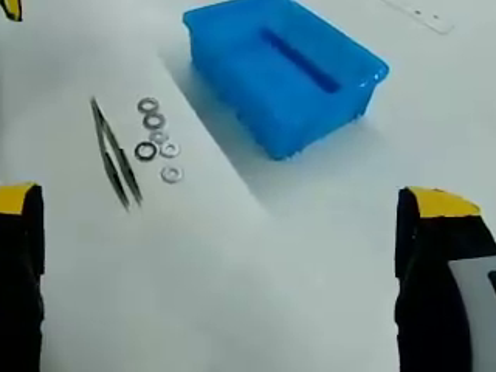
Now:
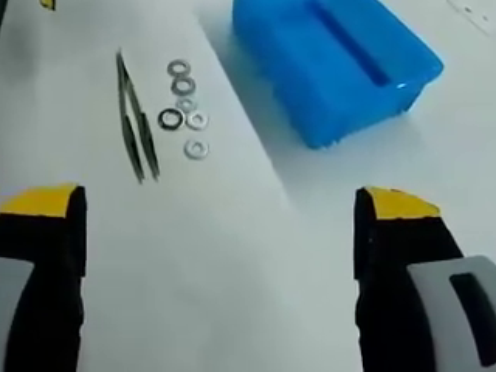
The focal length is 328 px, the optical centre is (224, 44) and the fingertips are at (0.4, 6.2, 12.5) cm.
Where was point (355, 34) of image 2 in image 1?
[307, 54]
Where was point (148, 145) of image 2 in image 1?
[129, 176]
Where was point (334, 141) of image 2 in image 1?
[296, 152]
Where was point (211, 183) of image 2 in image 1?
[188, 202]
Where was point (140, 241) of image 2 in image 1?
[132, 260]
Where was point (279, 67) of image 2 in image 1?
[238, 93]
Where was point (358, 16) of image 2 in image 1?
[308, 37]
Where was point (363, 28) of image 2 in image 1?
[313, 47]
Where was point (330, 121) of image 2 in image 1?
[290, 134]
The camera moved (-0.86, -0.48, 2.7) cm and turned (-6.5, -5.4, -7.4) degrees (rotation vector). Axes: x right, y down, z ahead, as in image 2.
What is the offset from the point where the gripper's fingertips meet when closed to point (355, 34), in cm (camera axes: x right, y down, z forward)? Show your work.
Match in image 1: (307, 54)
Lens distortion: too large to triangulate
Estimated depth ≈ 30.1 cm
Right of the camera ≈ 12.8 cm
Down from the camera ≈ -0.9 cm
From the fingertips = (right, down, depth) − fingertips = (12.8, -0.9, 30.1) − (0.4, 6.2, 12.5) = (12.4, -7.1, 17.6) cm
Between the fingers? no
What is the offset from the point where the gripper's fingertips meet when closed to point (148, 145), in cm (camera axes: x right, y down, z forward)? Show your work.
Match in image 1: (129, 176)
Lens distortion: too large to triangulate
Estimated depth ≈ 21.0 cm
Right of the camera ≈ -5.1 cm
Down from the camera ≈ 6.8 cm
From the fingertips = (right, down, depth) − fingertips = (-5.1, 6.8, 21.0) − (0.4, 6.2, 12.5) = (-5.5, 0.6, 8.5) cm
Between the fingers? no
